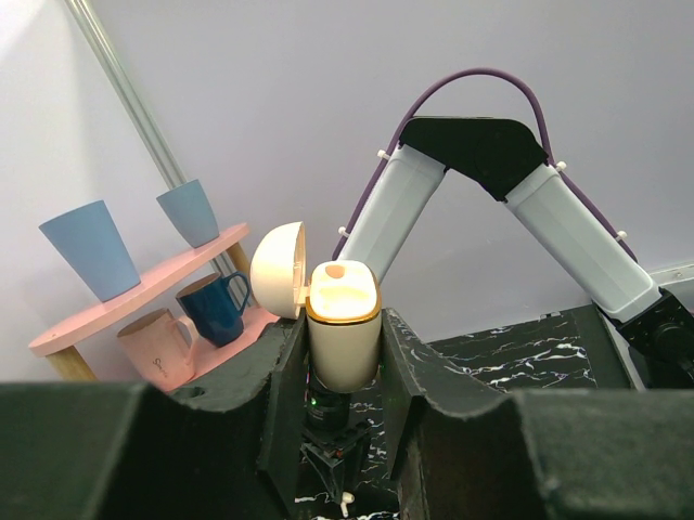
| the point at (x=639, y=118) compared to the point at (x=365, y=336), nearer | The point at (x=365, y=336) |
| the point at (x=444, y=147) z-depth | 39.1 centimetres |
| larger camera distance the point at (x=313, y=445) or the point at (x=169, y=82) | The point at (x=169, y=82) |
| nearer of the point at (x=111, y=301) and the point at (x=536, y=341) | The point at (x=111, y=301) |
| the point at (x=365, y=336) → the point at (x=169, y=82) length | 92.2 centimetres |
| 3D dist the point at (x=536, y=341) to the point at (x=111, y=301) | 65.7 centimetres |
